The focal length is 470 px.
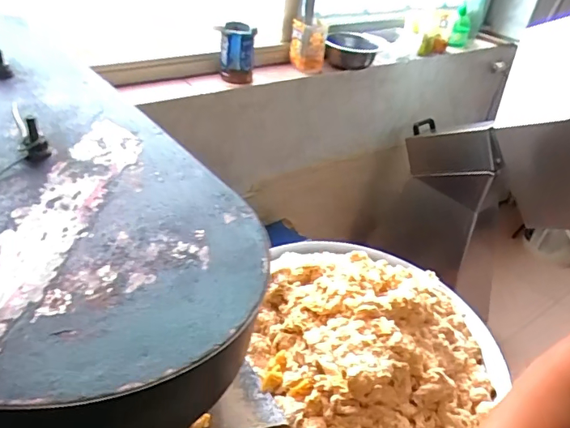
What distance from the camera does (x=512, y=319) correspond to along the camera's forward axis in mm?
2035

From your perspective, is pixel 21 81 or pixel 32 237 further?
pixel 21 81

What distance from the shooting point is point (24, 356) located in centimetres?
26.9

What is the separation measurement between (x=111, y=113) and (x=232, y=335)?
0.342 meters

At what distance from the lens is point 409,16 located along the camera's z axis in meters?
1.473

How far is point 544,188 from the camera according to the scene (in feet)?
3.351

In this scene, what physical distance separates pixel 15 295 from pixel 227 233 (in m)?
0.162

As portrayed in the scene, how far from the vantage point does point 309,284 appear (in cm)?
68.0

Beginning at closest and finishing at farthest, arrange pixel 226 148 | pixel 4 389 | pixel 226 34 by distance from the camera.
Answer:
pixel 4 389 → pixel 226 34 → pixel 226 148

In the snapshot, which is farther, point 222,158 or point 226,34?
point 222,158

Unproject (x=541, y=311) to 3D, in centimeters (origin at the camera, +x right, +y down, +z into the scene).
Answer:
(112.0, 42.6, 205.1)

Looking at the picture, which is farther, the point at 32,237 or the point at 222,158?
the point at 222,158

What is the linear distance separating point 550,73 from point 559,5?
2.324ft

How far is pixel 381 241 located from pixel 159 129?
1377 millimetres

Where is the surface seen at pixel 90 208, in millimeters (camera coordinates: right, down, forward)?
(-165, -4, 397)

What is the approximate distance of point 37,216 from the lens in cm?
37.8

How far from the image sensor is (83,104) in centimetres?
55.2

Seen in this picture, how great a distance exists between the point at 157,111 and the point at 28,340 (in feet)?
3.186

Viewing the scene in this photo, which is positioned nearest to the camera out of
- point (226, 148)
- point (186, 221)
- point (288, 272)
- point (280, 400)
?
point (186, 221)

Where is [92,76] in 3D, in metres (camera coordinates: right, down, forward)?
(-0.251, -0.179, 0.612)

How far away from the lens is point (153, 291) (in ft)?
1.084

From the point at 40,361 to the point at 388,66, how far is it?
1.343 meters

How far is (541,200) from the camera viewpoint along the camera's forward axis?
3.377 ft
